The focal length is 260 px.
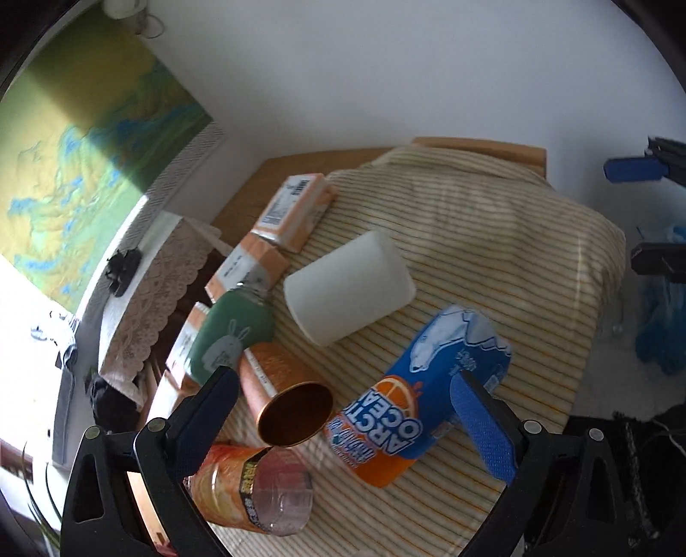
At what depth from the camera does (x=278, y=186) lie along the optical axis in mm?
1274

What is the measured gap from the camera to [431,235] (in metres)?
0.27

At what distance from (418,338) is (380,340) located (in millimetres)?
78

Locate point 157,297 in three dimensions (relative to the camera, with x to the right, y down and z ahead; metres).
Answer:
(-0.681, 0.022, 0.792)

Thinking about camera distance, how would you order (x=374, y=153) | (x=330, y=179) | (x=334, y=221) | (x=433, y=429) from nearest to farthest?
1. (x=433, y=429)
2. (x=334, y=221)
3. (x=330, y=179)
4. (x=374, y=153)

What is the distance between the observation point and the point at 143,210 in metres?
1.15

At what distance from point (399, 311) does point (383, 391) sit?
10.3 cm

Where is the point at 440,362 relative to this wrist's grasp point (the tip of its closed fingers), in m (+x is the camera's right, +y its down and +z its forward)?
(0.056, 0.006, 0.012)

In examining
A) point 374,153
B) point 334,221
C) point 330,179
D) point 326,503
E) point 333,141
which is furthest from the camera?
point 333,141

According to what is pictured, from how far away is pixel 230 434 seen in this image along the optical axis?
0.852 feet

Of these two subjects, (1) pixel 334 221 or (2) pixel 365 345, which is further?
(1) pixel 334 221

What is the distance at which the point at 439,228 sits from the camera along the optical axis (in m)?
0.27

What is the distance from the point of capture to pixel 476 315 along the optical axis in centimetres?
14.7

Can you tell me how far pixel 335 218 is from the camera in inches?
14.17

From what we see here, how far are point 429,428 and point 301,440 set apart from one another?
5.03 inches

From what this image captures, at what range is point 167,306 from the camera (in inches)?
32.65

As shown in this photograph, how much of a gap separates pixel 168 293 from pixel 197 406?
0.96 m

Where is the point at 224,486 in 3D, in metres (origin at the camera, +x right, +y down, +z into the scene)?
(-0.089, 0.146, 0.141)

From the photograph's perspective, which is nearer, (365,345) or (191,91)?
(365,345)

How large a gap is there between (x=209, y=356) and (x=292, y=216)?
0.20m

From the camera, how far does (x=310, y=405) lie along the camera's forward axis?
221 millimetres

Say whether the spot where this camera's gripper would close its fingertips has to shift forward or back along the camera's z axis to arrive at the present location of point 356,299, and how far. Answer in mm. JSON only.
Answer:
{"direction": "forward", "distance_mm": 75}

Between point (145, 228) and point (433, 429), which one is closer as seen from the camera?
point (433, 429)

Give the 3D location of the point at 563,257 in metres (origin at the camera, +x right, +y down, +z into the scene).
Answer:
(0.205, -0.032, 0.183)

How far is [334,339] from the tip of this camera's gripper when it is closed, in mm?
100

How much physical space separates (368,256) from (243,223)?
1203mm

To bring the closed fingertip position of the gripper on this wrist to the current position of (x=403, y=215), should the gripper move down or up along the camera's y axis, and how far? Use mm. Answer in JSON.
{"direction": "up", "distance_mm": 126}
